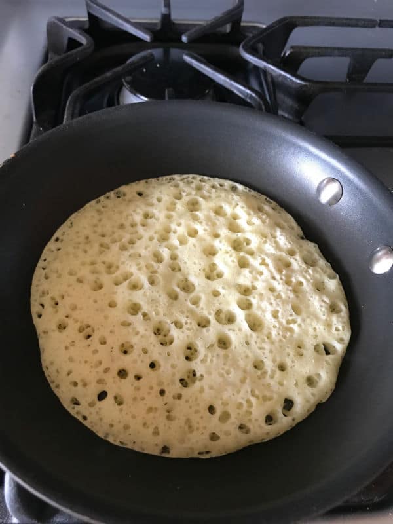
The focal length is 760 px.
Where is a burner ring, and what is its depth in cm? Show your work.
Position in the image: (165, 80)
Edges: (122, 84), (209, 78)
Size in pixels = sqrt((209 - 122)^2 + (84 - 78)^2) = 87 px
True size: about 8.5 cm
Depth = focal length * true size / size in pixels = 760 * 8.5 / 87 = 74.3 cm
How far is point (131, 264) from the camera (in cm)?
65.7
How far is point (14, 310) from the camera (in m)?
0.619
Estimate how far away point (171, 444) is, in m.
0.589
